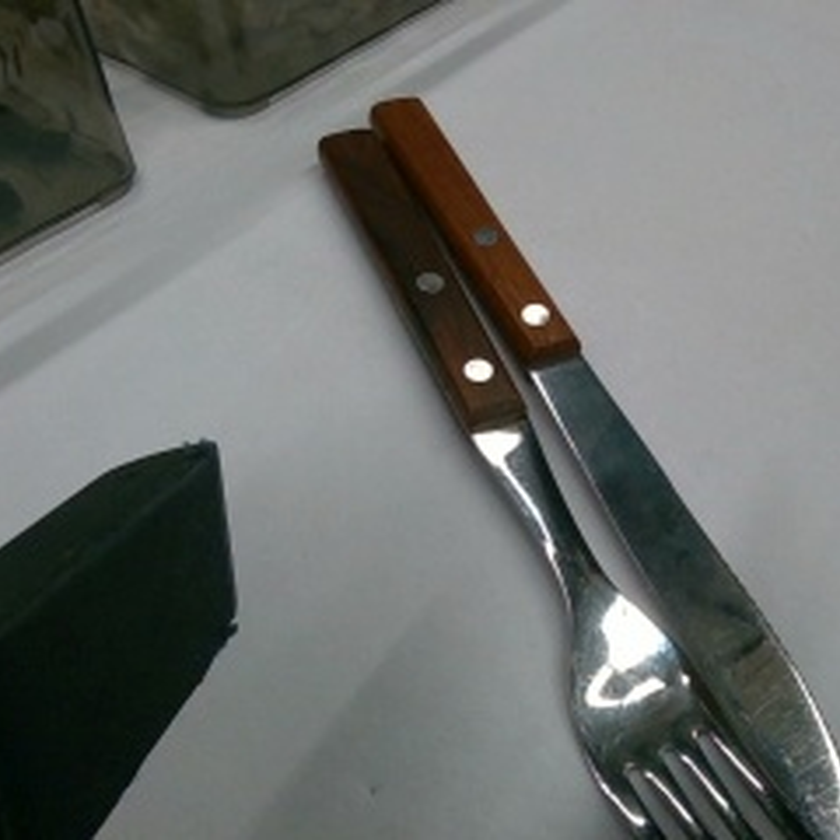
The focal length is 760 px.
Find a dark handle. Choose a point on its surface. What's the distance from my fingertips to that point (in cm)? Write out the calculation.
Where the fingertips would meet: at (601, 463), depth ≈ 11.2 cm
Dark handle: at (432, 299), depth ≈ 16.2 cm
Forward = object depth − fingertip depth = 16.2 − 11.2 = 5.0 cm
Right of the fingertips ≈ -3.1 cm
Down from the fingertips ≈ -3.2 cm
Distance = √(forward² + right² + down²) = √(5.0² + (-3.1)² + (-3.2)²) = 6.7 cm
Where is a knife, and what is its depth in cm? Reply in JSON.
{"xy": [715, 621], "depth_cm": 12.8}
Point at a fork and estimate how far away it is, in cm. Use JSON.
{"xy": [677, 782], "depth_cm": 11.5}
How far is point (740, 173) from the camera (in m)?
0.219
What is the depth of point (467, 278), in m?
0.172
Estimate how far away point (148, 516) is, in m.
0.071
